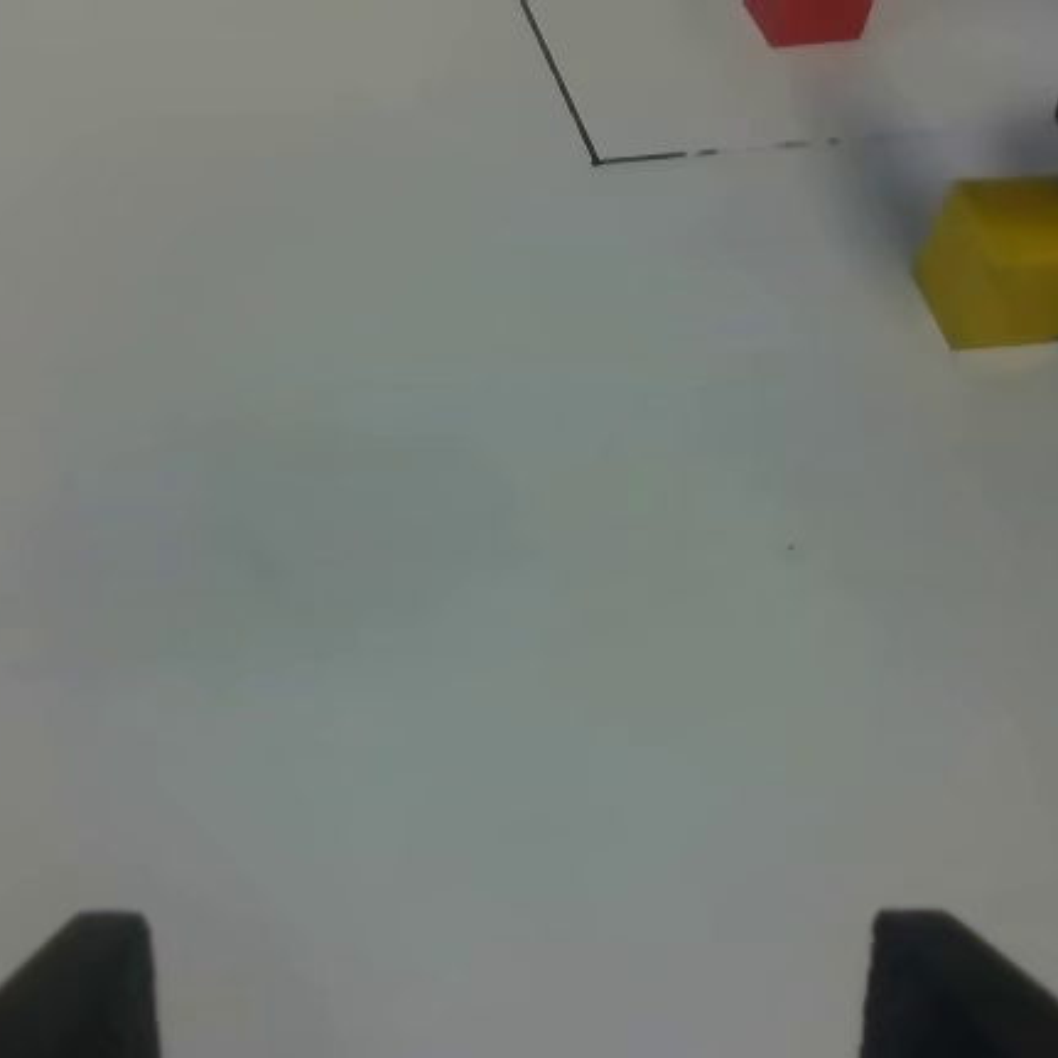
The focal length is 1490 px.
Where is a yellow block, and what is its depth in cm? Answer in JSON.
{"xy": [1015, 256], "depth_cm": 46.0}
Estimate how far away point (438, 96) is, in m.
0.54
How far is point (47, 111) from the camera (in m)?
0.51
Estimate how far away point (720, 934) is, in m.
0.36
